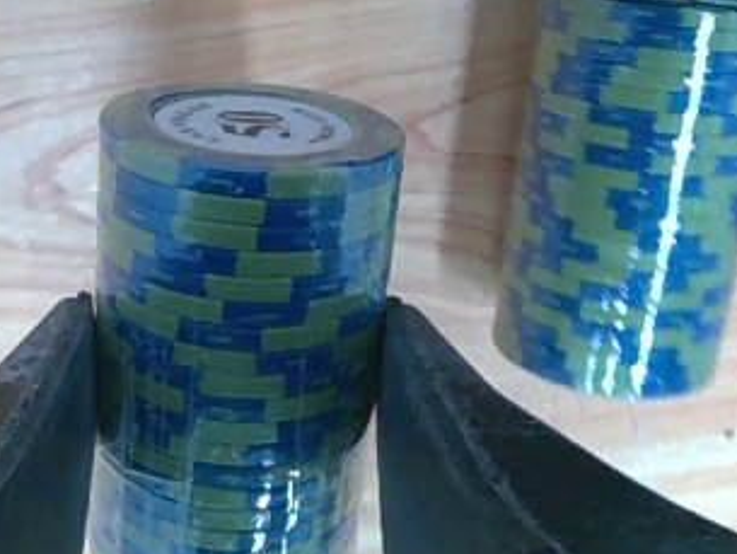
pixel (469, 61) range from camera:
198 mm
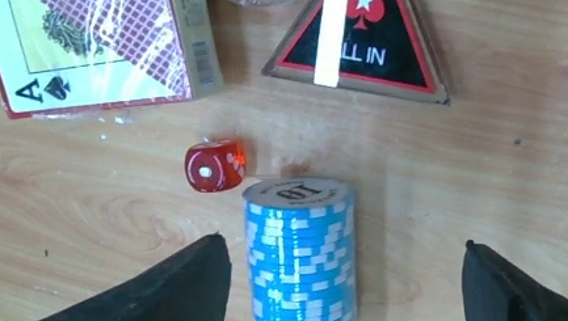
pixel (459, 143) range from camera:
198 mm
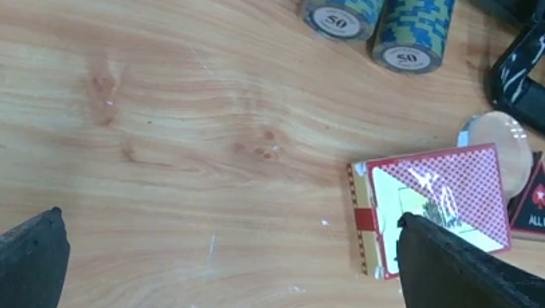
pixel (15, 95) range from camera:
258 mm
